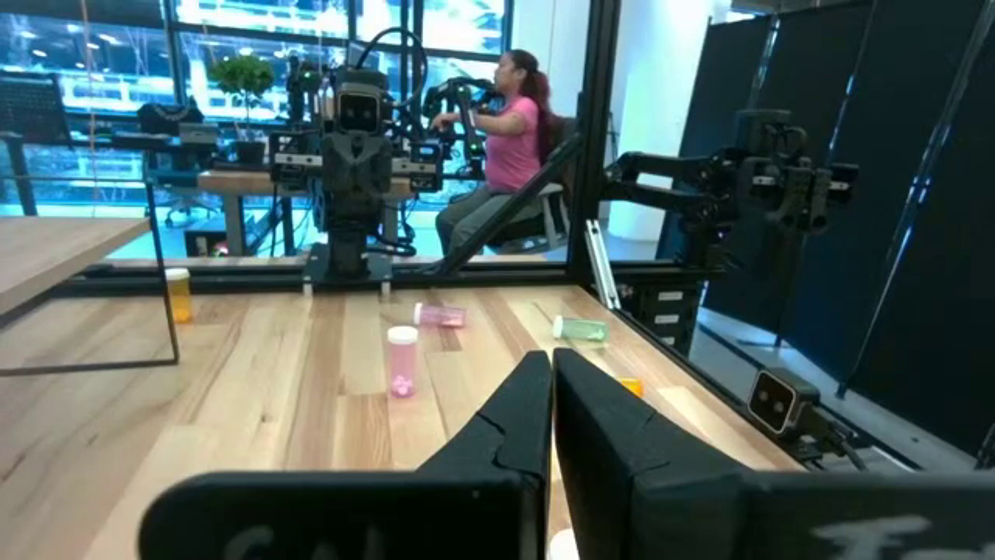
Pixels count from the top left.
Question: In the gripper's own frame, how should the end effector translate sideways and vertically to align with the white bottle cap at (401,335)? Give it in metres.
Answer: Left by 0.102 metres, then down by 0.143 metres.

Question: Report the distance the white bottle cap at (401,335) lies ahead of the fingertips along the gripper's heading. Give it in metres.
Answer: Roughly 0.316 metres.

